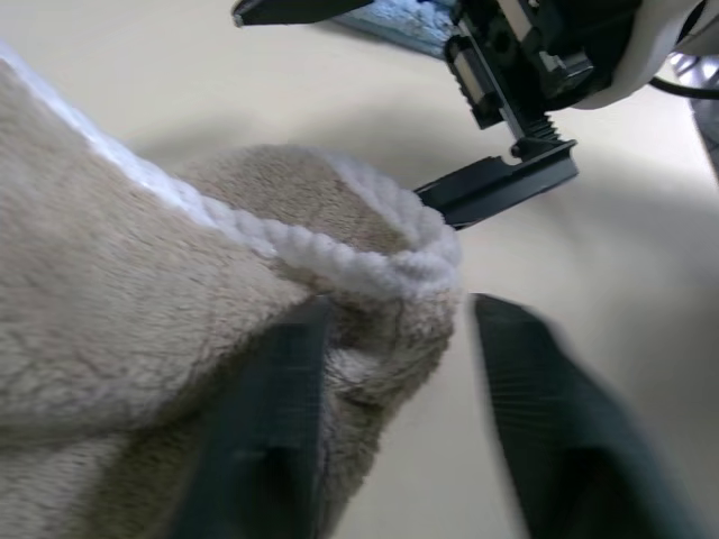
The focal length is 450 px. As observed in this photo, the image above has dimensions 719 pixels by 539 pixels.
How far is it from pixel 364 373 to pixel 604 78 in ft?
0.390

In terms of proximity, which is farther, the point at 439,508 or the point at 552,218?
the point at 552,218

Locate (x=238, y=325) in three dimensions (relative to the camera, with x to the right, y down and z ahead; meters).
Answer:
(-0.025, 0.011, 0.091)

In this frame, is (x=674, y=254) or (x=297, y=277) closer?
(x=297, y=277)

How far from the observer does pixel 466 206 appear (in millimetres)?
117

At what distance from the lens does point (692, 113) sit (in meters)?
0.351

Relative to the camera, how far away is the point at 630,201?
256mm

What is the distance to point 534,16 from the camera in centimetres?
12.5

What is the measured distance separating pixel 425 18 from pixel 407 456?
298mm

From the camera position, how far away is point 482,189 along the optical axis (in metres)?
0.121

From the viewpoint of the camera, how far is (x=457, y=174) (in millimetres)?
121

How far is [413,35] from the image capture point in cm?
31.7

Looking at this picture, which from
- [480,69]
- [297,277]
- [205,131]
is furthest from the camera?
[205,131]

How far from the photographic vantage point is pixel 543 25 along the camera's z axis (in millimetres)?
123

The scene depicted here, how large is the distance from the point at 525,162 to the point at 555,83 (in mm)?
24

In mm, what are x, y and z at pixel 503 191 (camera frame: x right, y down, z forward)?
(40, -22, 123)

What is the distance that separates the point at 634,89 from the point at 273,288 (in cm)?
12.9

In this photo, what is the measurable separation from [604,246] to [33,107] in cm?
23.7

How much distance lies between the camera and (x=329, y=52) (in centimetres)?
30.0

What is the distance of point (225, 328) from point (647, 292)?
0.206 m

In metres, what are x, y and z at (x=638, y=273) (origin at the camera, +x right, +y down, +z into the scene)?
(0.138, 0.001, 0.219)

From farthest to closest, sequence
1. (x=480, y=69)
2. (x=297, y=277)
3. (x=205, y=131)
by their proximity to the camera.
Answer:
(x=205, y=131)
(x=480, y=69)
(x=297, y=277)
